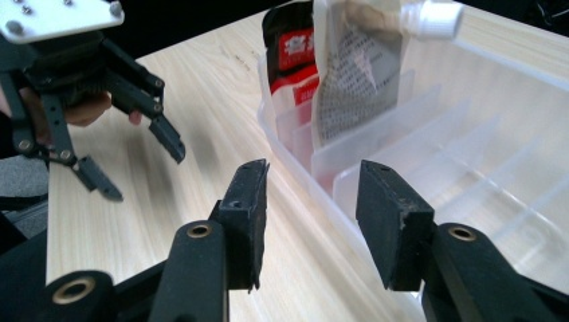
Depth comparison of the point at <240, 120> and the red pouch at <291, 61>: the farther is the point at <240, 120>.
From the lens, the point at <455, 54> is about 0.22m away.
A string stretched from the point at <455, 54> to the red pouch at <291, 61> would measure 0.12m.
